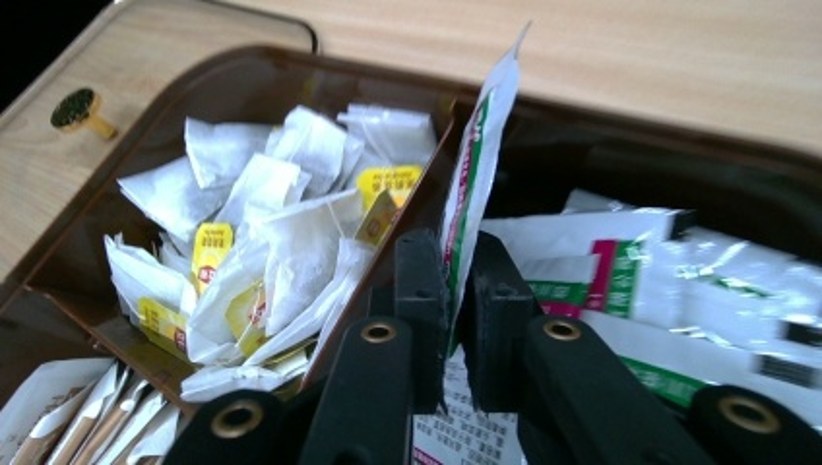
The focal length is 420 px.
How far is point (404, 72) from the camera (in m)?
0.147
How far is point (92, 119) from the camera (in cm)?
26.3
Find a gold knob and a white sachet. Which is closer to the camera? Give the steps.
Gold knob: at (76, 115), depth ≈ 25.5 cm
White sachet: at (223, 144), depth ≈ 18.6 cm
Comparison: 18.6 < 25.5
Closer to the camera: white sachet
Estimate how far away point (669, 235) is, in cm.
11.4
